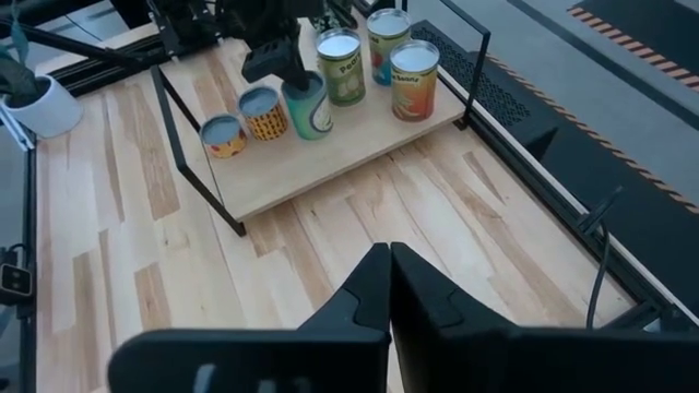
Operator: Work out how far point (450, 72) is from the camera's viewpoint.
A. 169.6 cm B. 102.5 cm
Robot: B. 102.5 cm
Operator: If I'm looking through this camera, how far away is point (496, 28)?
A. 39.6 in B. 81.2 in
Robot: B. 81.2 in
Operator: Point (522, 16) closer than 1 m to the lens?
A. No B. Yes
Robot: A. No
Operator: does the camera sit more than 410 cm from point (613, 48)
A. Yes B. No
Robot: B. No
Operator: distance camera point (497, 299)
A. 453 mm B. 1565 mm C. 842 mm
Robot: A. 453 mm
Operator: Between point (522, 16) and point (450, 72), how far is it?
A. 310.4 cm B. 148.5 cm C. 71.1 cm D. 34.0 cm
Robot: B. 148.5 cm
